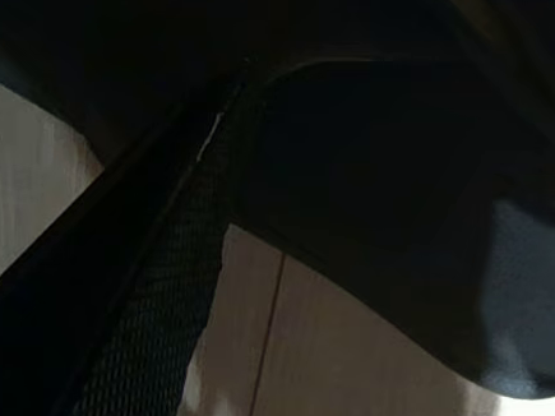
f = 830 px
Does the spot at pixel (375, 271) fall at a range of less than 600 millimeters from the camera?
[A] Yes [B] No
[A]
Not the pixel distance, the real one: how far is the spot at pixel (375, 271) from the spot at pixel (377, 14)?
[A] 136 millimeters [B] 245 millimeters [C] 42 millimeters [D] 75 millimeters
[D]
i need the depth for the spot at pixel (377, 14)
[A] 881 millimeters [B] 344 millimeters [C] 215 millimeters [D] 551 millimeters
[C]
I'm trying to figure out if the spot at pixel (525, 237) or the spot at pixel (468, 391) is closer to the camera. Which?
[A] the spot at pixel (468, 391) [B] the spot at pixel (525, 237)
[B]
i need the depth for the spot at pixel (369, 239)
[A] 239 millimeters [B] 390 millimeters [C] 90 millimeters [D] 147 millimeters
[A]
What's the depth of the spot at pixel (459, 386) in this frame?
[A] 273 millimeters [B] 442 millimeters
[A]
please estimate depth for the spot at pixel (342, 50)
[A] 219 millimeters [B] 412 millimeters
[A]
